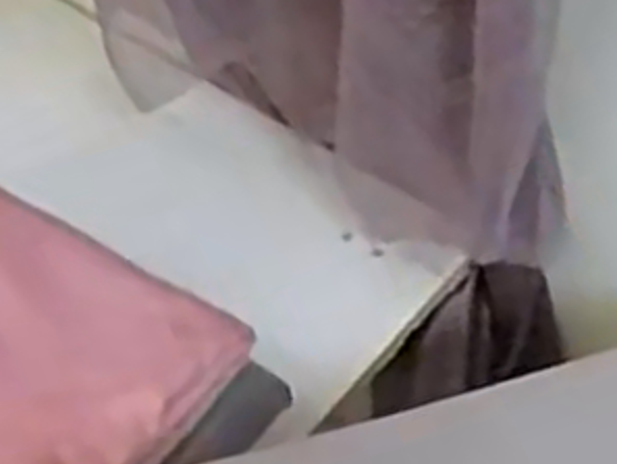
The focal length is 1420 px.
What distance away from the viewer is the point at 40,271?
2.983ft

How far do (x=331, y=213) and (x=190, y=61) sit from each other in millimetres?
142

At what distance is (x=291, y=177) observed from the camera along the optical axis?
98.3cm

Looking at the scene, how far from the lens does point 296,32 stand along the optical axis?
3.049ft

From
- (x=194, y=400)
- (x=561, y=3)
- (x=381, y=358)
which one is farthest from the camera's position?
(x=381, y=358)

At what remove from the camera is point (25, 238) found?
0.93m

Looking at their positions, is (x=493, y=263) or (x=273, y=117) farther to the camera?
(x=273, y=117)

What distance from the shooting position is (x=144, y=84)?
1.00 m

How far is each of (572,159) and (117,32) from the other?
0.34 m

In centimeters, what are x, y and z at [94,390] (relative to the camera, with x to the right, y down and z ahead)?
(-12.9, 9.5, 85.3)

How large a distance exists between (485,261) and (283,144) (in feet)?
0.57

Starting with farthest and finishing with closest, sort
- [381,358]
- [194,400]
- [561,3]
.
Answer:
[381,358], [194,400], [561,3]

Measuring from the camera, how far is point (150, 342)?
86.9 cm

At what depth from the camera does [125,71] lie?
1.00 metres

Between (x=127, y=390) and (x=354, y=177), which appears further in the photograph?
(x=354, y=177)

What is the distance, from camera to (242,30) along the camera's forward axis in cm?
94.1

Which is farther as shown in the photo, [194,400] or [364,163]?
[364,163]

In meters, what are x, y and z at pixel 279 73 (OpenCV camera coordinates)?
(-0.020, -0.106, 0.963)

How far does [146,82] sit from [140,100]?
0.57 inches

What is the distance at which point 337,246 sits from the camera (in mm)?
970

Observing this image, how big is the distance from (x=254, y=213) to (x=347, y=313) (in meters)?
0.10

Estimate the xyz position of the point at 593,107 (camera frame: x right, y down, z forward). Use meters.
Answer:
(0.152, -0.066, 0.761)

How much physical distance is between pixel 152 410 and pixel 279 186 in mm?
214
